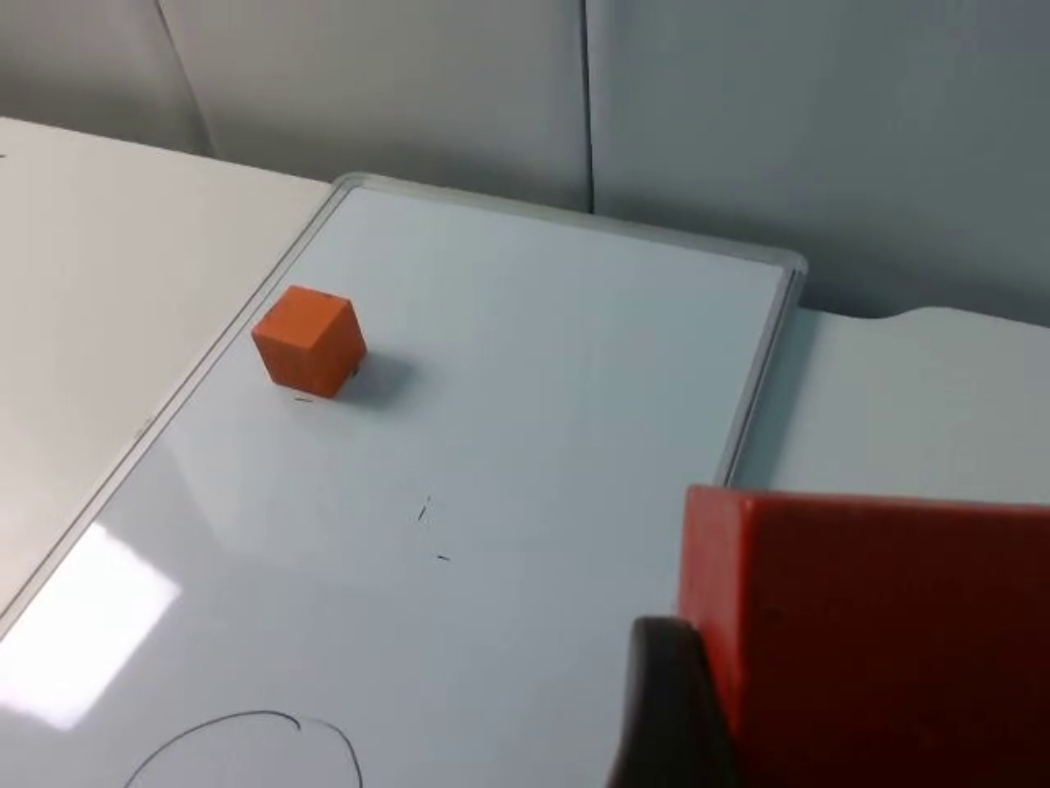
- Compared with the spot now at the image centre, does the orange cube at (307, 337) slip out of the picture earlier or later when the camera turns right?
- Earlier.
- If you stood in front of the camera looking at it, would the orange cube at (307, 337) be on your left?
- No.
